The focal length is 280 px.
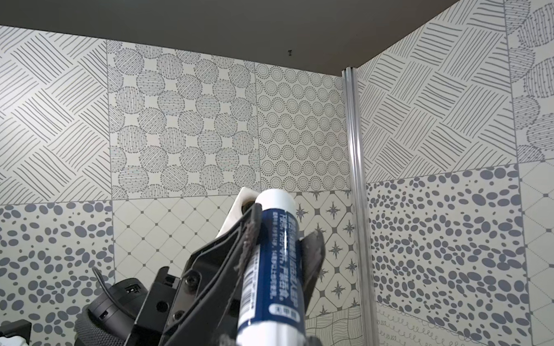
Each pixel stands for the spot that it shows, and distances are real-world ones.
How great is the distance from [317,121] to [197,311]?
2.515 ft

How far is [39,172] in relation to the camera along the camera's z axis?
0.54m

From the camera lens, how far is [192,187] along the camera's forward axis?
0.66 m

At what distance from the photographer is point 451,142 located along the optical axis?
0.63 metres

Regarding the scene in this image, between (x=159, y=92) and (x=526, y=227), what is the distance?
77.6 centimetres

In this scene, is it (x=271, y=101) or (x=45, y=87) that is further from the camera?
(x=271, y=101)

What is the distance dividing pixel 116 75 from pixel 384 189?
72.5 centimetres

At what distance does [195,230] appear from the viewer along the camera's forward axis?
2.131ft

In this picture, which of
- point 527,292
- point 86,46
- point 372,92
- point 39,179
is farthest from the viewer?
point 372,92

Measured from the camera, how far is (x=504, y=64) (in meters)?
0.54

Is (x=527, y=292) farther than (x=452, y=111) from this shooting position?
No

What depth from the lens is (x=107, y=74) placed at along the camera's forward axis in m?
0.61

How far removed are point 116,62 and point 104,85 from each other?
0.06 metres

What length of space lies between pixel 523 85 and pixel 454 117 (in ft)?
0.40

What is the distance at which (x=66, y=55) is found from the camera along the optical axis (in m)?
0.58

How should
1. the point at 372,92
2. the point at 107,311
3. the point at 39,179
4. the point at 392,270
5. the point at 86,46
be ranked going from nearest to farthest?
the point at 107,311
the point at 39,179
the point at 86,46
the point at 392,270
the point at 372,92

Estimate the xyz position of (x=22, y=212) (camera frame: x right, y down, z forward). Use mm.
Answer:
(-495, 72, 515)

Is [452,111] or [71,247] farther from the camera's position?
[452,111]

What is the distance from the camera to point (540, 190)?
0.49 metres

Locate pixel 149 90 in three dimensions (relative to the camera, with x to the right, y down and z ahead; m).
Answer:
(-0.293, -0.173, 0.640)

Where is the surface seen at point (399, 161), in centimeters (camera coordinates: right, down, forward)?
(32.4, -2.5, 75.3)

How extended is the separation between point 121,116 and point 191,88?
6.66 inches

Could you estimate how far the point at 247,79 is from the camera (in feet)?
2.46
